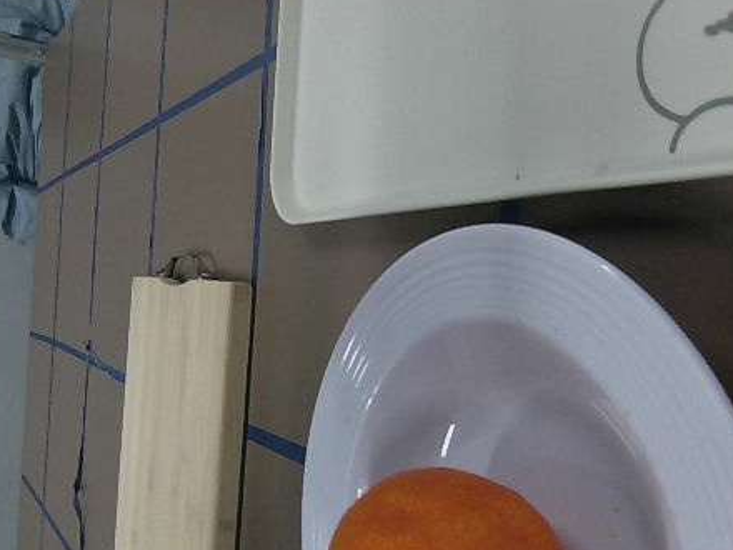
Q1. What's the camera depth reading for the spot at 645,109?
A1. approximately 9.1 inches

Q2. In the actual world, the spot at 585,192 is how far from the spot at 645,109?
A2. approximately 1.3 inches

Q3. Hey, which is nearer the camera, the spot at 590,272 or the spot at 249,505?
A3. the spot at 590,272

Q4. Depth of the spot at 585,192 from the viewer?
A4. approximately 10.0 inches

